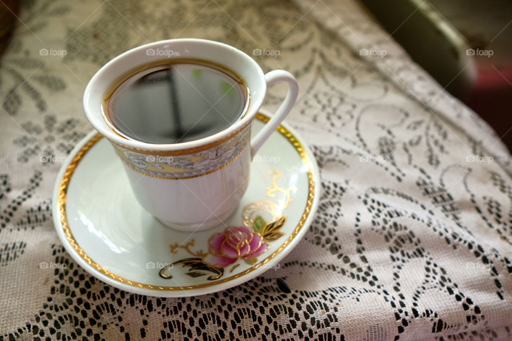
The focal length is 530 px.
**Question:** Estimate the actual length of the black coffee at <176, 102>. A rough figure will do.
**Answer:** 7 cm

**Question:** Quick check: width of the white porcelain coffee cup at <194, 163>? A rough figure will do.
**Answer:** 8 cm

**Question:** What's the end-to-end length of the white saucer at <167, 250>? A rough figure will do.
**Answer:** 13 cm

